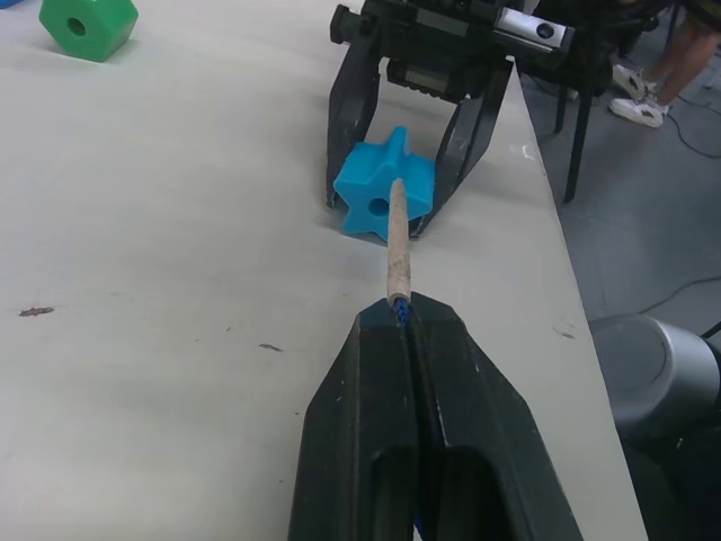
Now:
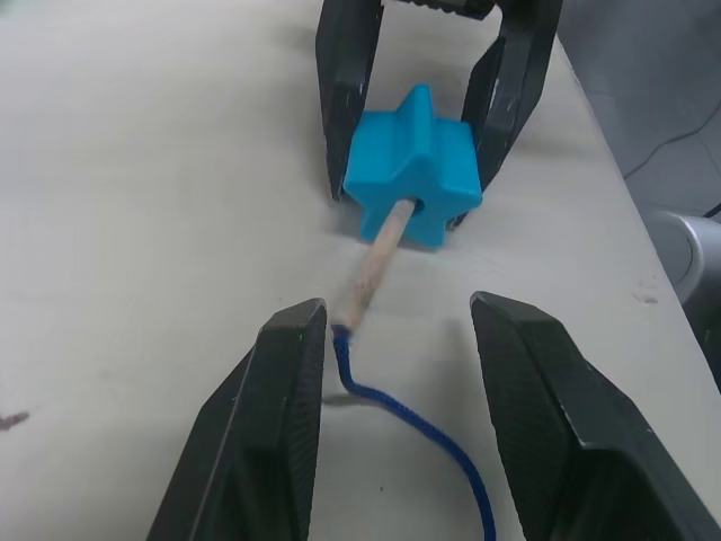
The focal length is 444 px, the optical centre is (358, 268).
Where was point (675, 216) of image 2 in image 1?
[655, 321]
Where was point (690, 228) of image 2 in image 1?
[667, 333]
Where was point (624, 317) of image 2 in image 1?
[546, 343]
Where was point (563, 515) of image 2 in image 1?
on the gripper
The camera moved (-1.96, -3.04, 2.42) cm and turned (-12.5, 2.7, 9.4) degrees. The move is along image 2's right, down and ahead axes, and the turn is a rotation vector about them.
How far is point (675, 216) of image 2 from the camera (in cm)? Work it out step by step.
Same point in image 1: (655, 321)
Lens distortion: too large to triangulate
Estimated depth ≈ 30.0 cm
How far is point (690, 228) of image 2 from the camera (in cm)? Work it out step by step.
Same point in image 1: (667, 333)
Lens distortion: too large to triangulate
Estimated depth ≈ 29.1 cm
